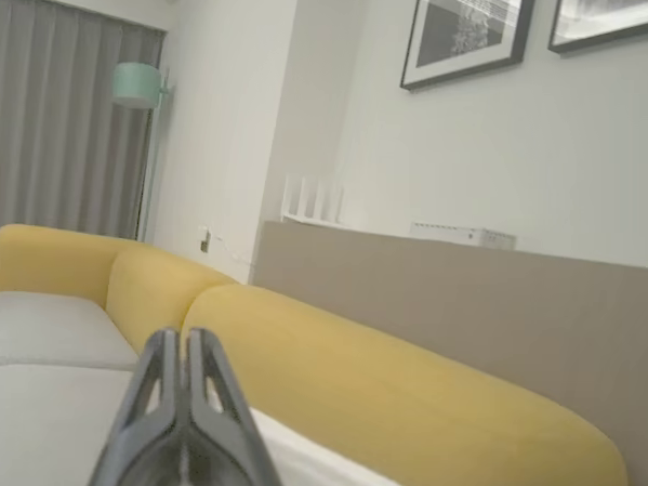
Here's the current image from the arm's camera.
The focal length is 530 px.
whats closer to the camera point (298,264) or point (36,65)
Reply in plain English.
Checking point (298,264) against point (36,65), the one with less depth is point (298,264).

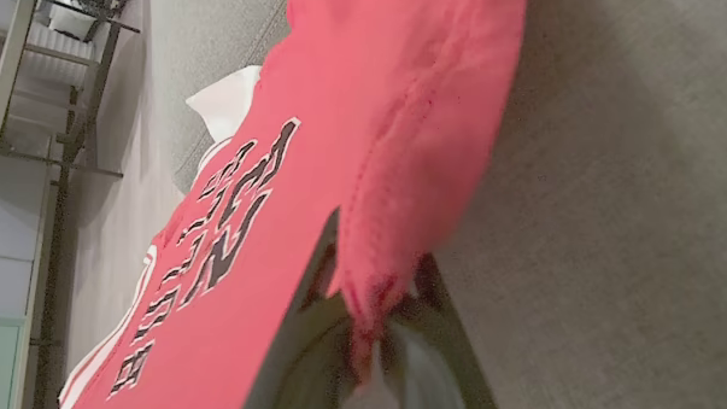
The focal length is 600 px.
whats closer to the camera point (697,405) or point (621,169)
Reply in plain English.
Checking point (697,405) against point (621,169), the one with less depth is point (697,405).

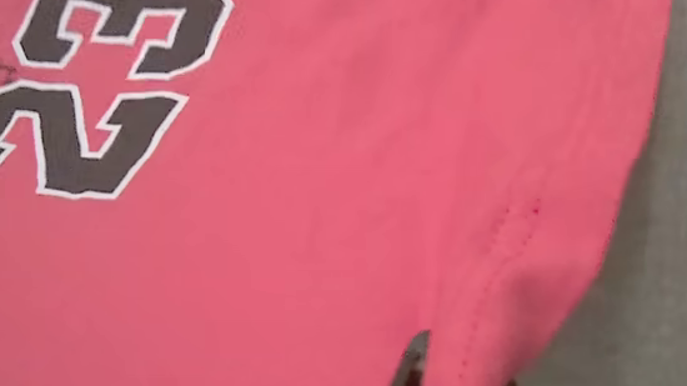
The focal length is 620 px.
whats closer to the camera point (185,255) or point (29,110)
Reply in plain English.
Checking point (185,255) against point (29,110), the one with less depth is point (185,255).

